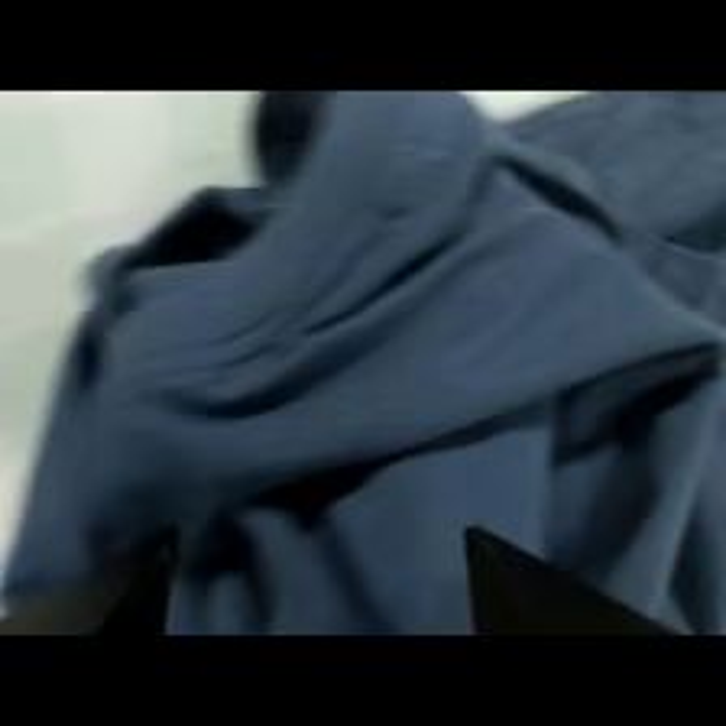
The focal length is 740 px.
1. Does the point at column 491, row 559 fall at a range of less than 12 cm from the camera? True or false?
False.
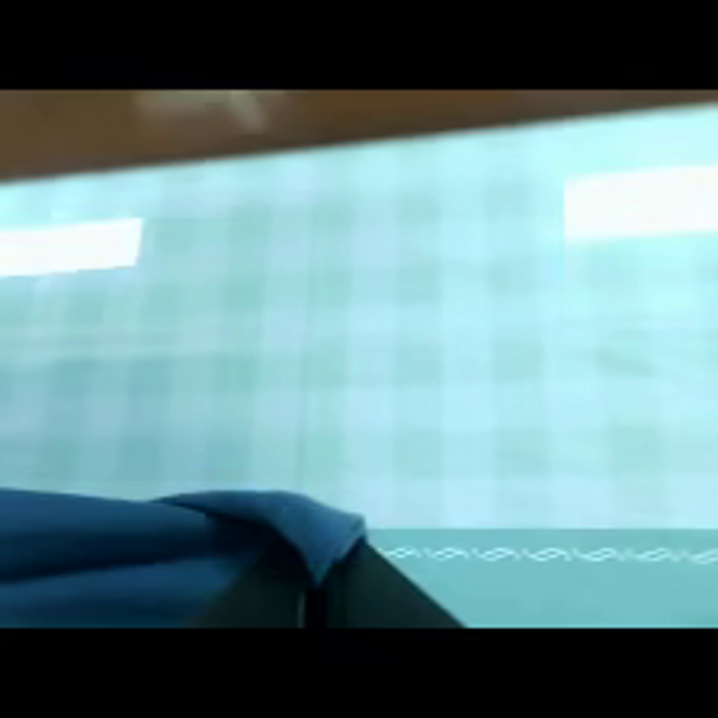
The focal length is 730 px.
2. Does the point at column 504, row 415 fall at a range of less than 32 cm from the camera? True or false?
False.
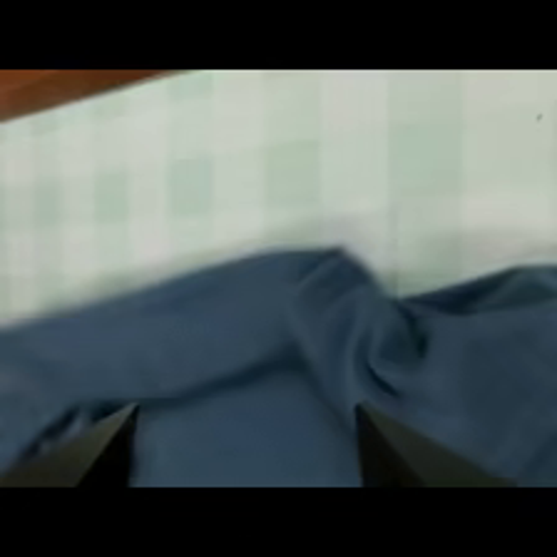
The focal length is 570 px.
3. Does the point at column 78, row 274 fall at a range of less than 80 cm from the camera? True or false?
True.
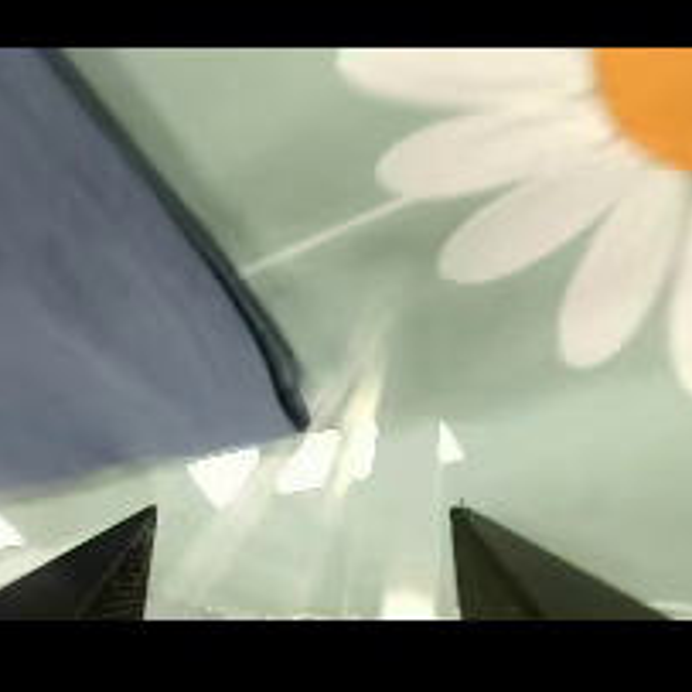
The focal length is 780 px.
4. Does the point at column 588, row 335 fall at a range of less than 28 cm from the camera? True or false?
True.
